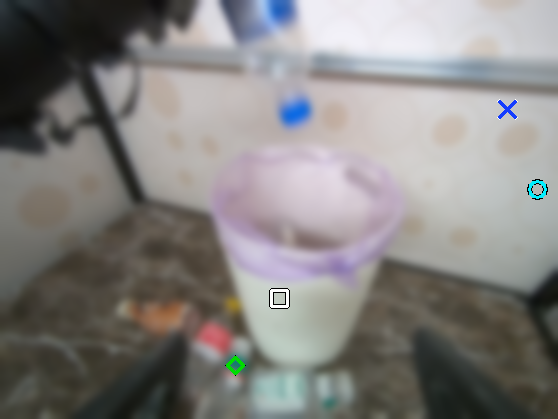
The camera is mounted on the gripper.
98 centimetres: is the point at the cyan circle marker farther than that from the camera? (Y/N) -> N
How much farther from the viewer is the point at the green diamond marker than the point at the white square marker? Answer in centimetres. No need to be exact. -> 10 centimetres
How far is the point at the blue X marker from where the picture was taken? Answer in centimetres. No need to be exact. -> 37 centimetres
